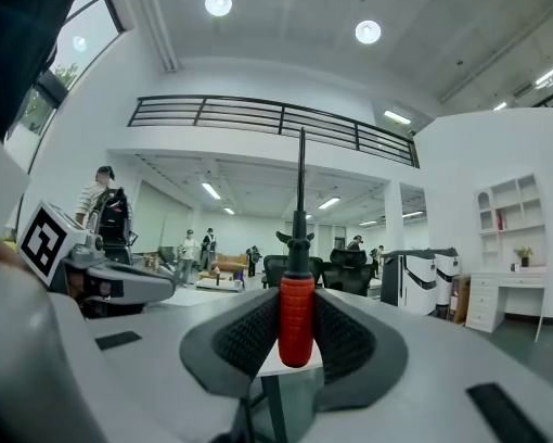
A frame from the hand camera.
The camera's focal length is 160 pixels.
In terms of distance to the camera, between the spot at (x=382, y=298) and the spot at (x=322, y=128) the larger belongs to the spot at (x=322, y=128).
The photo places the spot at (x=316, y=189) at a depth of 4.08m.
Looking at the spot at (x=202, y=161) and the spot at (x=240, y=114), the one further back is the spot at (x=202, y=161).
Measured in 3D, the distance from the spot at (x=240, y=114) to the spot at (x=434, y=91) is 6.16m.
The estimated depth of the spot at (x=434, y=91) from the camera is 2.88m.
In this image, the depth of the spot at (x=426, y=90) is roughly 2.99m.
